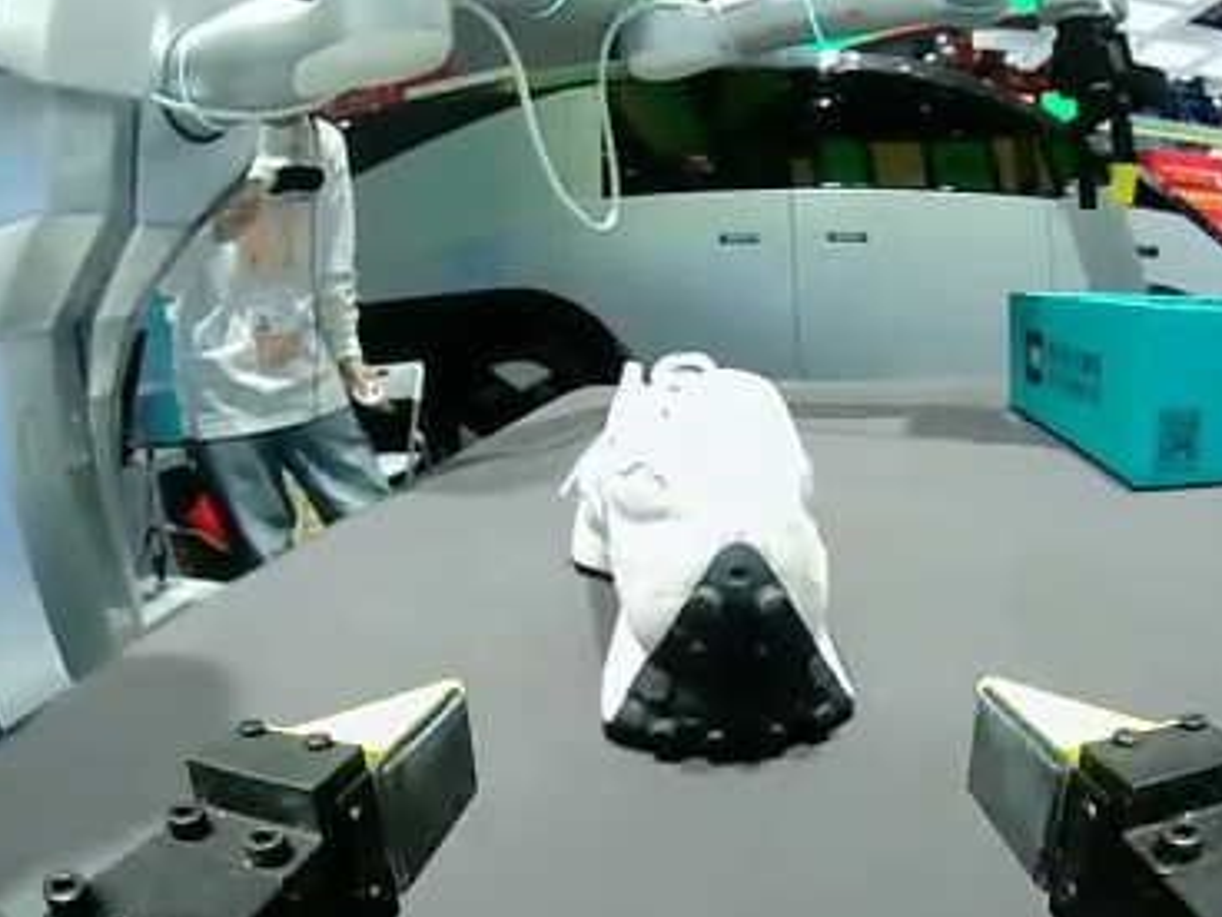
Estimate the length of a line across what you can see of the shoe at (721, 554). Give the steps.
Actual size ≈ 7.4 cm
Endpoints: (605, 577), (817, 536)
Apparent size = sqrt((817 - 605)^2 + (577 - 536)^2) = 216 px
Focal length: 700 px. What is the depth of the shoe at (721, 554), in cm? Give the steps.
Distance = focal length * actual size / apparent size = 700 * 7.4 / 216 = 24.0 cm
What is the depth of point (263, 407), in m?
1.23
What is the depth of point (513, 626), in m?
0.33
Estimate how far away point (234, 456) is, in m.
1.22
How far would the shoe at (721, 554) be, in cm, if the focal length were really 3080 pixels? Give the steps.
Distance = focal length * actual size / apparent size = 3080 * 7.4 / 216 = 105.5 cm
